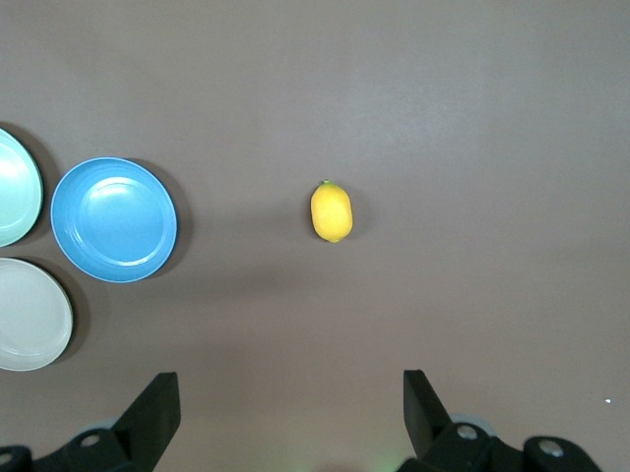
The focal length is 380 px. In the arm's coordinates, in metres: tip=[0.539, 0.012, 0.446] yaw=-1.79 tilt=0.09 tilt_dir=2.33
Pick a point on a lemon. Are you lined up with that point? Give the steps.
Lemon: at (331, 210)
Spot straight below the gripper: (320, 227)
Error right in the picture ≈ 0.016 m
Error up in the picture ≈ 0.024 m
Picture right, in the arm's axes = (cos(yaw), sin(yaw)) = (cos(-1.79), sin(-1.79)) = (-0.217, -0.976)
Picture up, in the arm's axes = (-sin(yaw), cos(yaw)) = (0.976, -0.217)
Move = error right · picture right + error up · picture up = 0.016 · (-0.217, -0.976) + 0.024 · (0.976, -0.217) = (0.020, -0.021) m
Goal = tip + move = (0.539, 0.012) + (0.020, -0.021) = (0.559, -0.009) m
Distance to move = √(0.020² + (-0.021)²) = 0.029 m
Lined up (within 0.02 m)? 0.029 ≥ 0.02, so no
